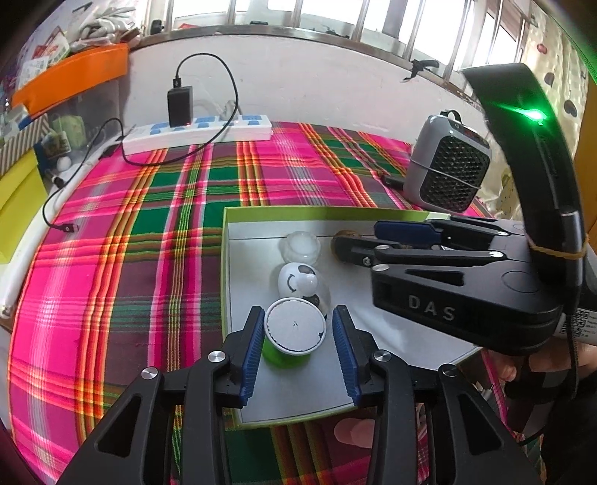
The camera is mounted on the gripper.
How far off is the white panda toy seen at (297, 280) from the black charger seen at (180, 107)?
Approximately 0.329 m
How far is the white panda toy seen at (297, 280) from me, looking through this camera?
Approximately 0.146 m
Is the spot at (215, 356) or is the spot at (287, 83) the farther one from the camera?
The spot at (287, 83)
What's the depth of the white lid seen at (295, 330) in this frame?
Approximately 0.113 m
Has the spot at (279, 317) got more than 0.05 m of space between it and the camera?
Yes
